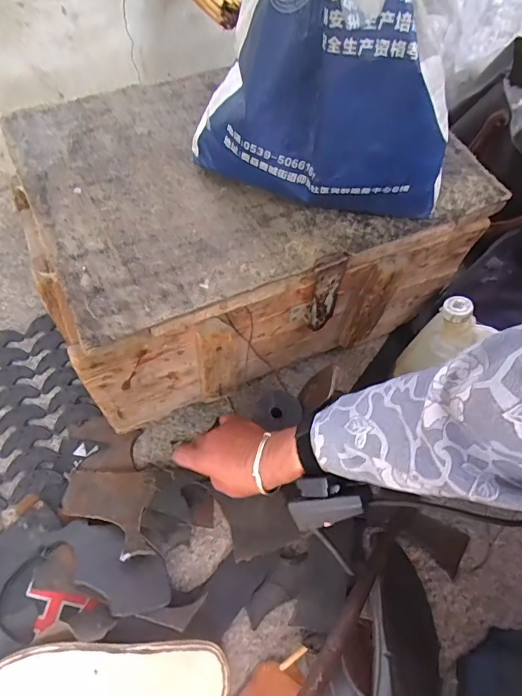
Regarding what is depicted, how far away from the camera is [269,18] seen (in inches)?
13.20

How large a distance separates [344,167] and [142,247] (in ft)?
0.66

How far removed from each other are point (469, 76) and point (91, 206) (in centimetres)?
64.2

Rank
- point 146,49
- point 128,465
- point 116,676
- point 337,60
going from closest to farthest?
point 337,60 → point 116,676 → point 128,465 → point 146,49

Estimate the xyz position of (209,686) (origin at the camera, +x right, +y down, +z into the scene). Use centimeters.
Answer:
(-4.8, 31.6, 41.9)

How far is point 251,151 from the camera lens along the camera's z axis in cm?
41.9

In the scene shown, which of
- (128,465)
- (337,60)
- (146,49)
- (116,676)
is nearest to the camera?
(337,60)

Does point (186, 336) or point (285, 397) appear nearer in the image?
point (186, 336)

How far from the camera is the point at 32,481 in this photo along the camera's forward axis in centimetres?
52.3

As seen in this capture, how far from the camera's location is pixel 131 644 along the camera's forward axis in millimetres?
433

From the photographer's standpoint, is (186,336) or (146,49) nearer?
(186,336)

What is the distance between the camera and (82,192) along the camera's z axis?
0.45 m

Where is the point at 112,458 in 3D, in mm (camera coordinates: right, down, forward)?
(-179, 133, 540)

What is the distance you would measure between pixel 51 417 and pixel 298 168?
16.54 inches

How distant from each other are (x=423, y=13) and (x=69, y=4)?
538 mm

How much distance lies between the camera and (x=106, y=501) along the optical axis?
0.50 metres

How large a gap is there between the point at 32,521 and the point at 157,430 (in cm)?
16.7

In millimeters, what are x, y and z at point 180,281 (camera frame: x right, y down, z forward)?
(-74, -61, 409)

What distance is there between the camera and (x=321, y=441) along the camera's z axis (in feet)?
1.23

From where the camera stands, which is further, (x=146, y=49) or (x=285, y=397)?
(x=146, y=49)

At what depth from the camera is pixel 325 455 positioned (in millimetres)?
373

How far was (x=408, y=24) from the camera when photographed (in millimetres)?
298

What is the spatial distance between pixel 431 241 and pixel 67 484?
0.50 meters
